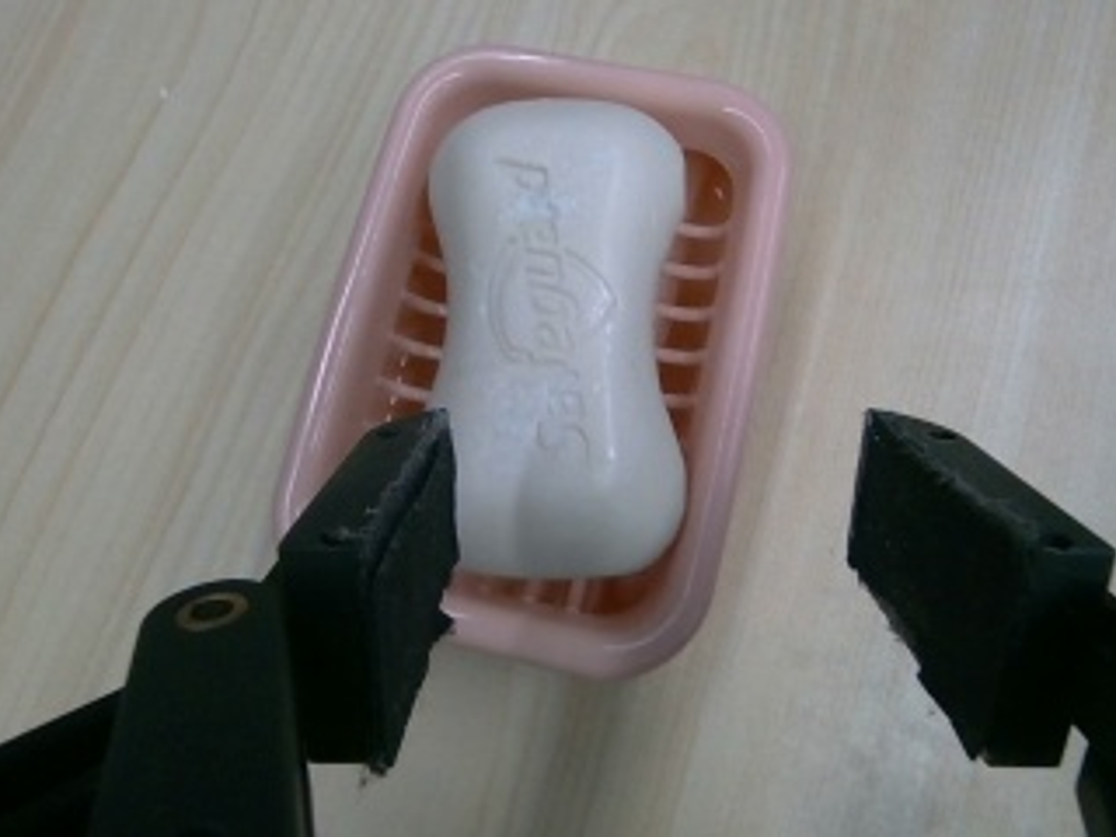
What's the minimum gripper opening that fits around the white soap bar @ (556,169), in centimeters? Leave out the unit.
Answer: 3.7
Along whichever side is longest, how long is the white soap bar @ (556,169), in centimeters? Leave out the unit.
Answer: 8.7
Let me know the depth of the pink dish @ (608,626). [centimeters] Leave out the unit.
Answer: 13.7
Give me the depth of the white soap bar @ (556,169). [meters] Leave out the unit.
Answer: 0.137
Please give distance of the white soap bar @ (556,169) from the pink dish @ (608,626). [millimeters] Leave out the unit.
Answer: 83
